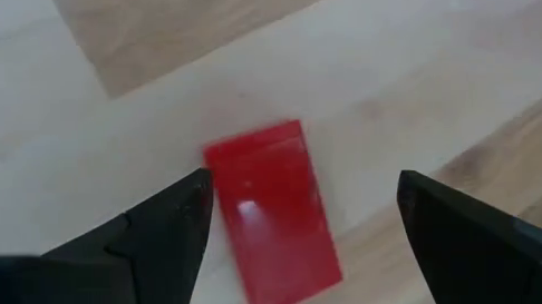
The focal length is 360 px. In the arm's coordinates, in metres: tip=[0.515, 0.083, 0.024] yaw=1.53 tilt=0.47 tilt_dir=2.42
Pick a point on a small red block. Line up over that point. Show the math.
Small red block: at (272, 216)
Where the gripper would land: (289, 176)
Offset right in the picture ~ -0.005 m
Offset up in the picture ~ -0.013 m
Picture right, in the arm's axes = (cos(yaw), sin(yaw)) = (cos(1.53), sin(1.53)) = (0.041, 0.999)
Picture up, in the arm's axes = (-sin(yaw), cos(yaw)) = (-0.999, 0.041)
Move = offset right * picture right + offset up * picture up = -0.005 * (0.041, 0.999) + (-0.013) * (-0.999, 0.041) = (0.013, -0.006) m
Target = tip + move = (0.515, 0.083) + (0.013, -0.006) = (0.528, 0.077) m
Distance to move = sqrt(0.013**2 + (-0.006)**2) = 0.014 m
Already lined up (within 0.02 m)? 0.014 < 0.02, so yes
